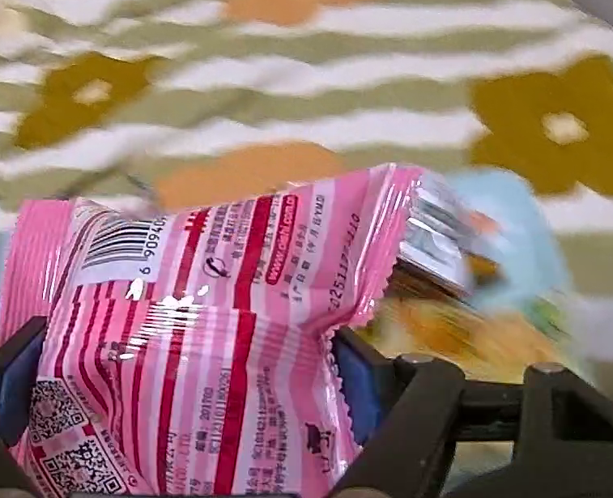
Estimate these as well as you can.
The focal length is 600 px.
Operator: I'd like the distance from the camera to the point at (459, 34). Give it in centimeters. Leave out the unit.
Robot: 87.3
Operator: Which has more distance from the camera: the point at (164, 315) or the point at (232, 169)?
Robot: point at (232, 169)
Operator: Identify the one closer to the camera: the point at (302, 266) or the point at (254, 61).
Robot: point at (302, 266)
